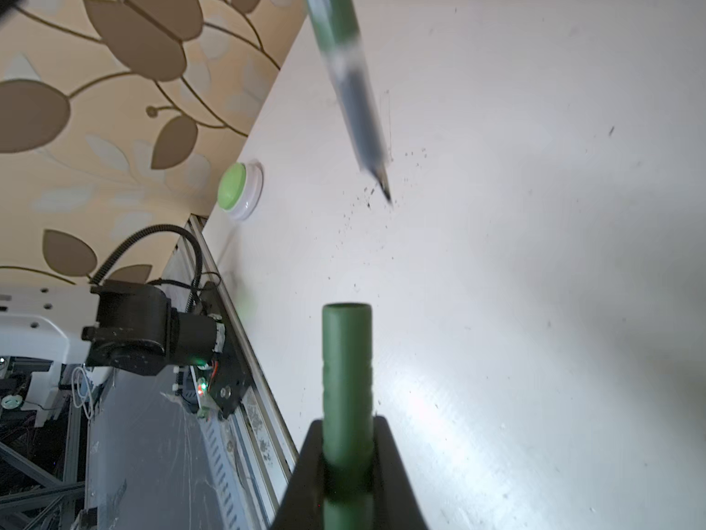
front-most of the surface at (3, 302), the surface at (609, 368)	the surface at (609, 368)
dist the surface at (3, 302) to the surface at (480, 320)	15.8 inches
the surface at (609, 205)/the surface at (515, 60) farther from lens	the surface at (515, 60)
spatial distance the surface at (609, 205) to the surface at (515, 60)	5.3 inches
